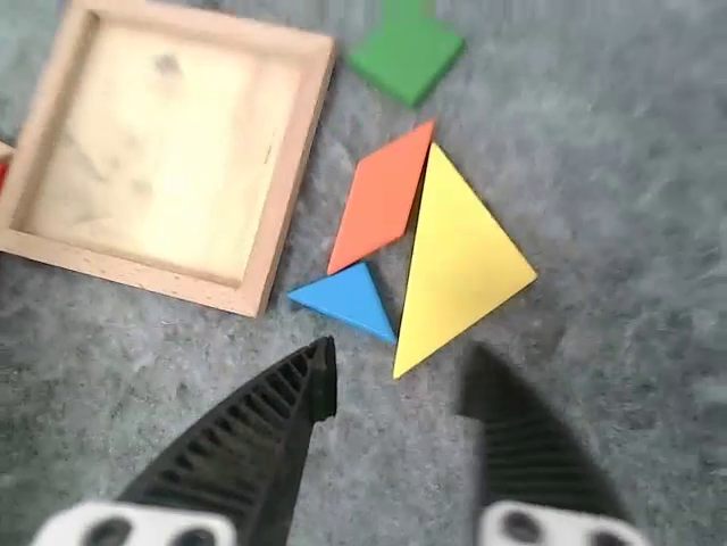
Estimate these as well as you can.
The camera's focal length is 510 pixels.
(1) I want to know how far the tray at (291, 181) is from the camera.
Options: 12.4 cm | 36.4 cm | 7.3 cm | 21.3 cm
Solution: 21.3 cm
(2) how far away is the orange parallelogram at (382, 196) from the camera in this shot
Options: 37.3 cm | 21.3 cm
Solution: 21.3 cm
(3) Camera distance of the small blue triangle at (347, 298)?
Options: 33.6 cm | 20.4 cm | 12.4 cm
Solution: 20.4 cm
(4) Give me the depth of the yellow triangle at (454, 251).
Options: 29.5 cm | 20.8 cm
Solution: 20.8 cm
